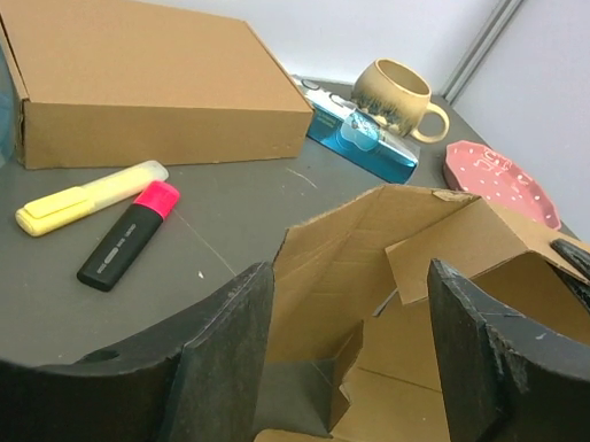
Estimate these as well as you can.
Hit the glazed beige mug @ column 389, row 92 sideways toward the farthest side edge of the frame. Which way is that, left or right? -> Left
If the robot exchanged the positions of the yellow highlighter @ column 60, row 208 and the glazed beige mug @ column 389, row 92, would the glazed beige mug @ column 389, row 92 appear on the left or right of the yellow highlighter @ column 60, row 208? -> Left
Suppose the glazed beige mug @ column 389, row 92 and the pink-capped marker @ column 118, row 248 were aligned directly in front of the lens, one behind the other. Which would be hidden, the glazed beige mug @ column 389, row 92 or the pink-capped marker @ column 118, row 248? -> The glazed beige mug
